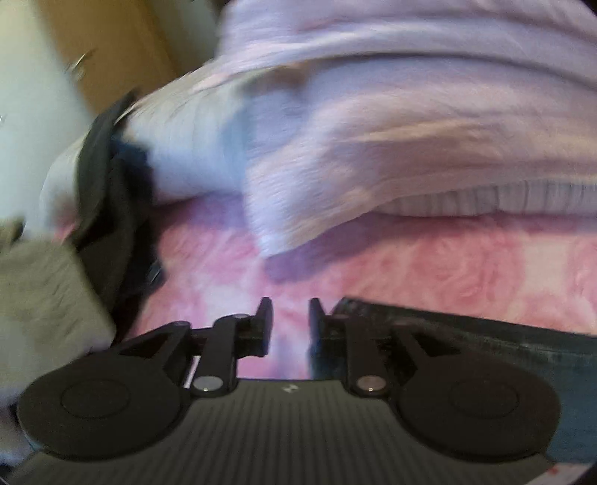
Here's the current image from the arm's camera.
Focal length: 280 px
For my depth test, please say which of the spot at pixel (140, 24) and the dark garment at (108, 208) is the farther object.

The spot at pixel (140, 24)

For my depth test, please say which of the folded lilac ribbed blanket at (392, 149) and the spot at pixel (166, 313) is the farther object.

The spot at pixel (166, 313)

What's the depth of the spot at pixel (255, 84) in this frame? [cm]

Roughly 20.5 cm

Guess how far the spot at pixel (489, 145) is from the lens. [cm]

Roughly 15.1 cm

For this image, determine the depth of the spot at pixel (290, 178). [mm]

Roughly 178 mm

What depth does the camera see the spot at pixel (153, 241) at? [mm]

Roughly 322 mm

